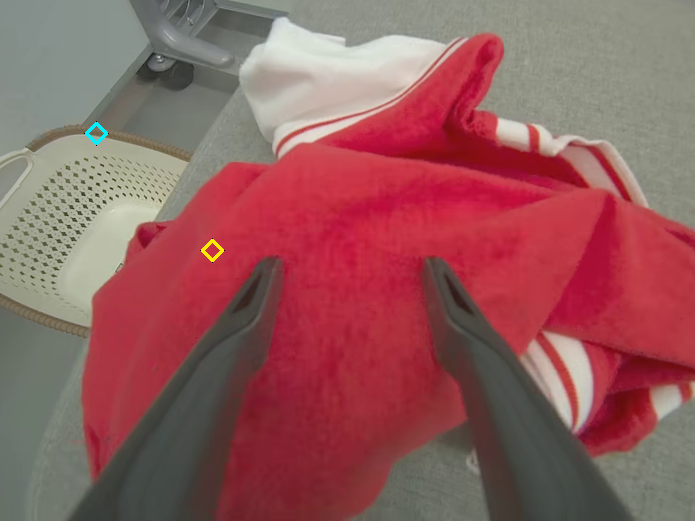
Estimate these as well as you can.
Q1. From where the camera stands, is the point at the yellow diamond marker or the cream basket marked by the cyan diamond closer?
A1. point at the yellow diamond marker

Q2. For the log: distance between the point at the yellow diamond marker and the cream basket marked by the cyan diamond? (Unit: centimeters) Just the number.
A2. 49.7

